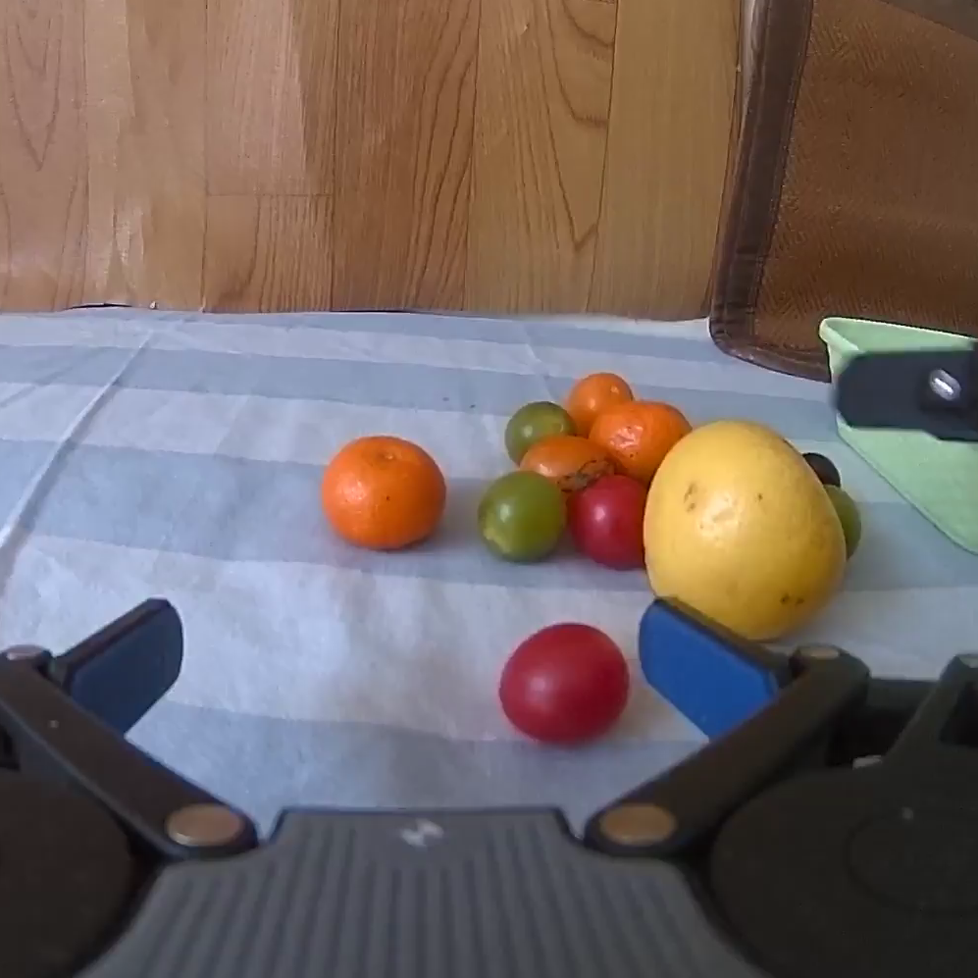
**Determine whether the orange at pixel 383,489 is narrower than 2 cm.
a) Yes b) No**
b

**When you look at this photo, can you tell me which of the two, the orange at pixel 383,489 or the red tomato at pixel 568,680, is positioned farther away from the camera that took it?
a) the orange b) the red tomato**
a

**Taking depth into account, what's the distance between the red tomato at pixel 568,680 and the orange at pixel 383,489?
a) 13.6 cm b) 8.7 cm**
b

